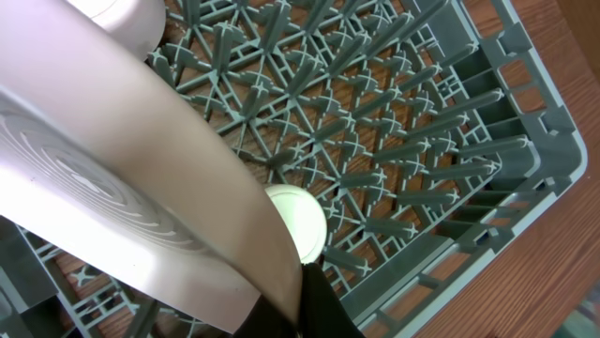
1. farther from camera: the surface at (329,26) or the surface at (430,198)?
The surface at (329,26)
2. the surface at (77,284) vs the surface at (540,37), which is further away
The surface at (540,37)
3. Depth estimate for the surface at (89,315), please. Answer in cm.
24.0 cm
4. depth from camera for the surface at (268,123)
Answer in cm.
29.9 cm
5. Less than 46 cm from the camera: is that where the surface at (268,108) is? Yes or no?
Yes
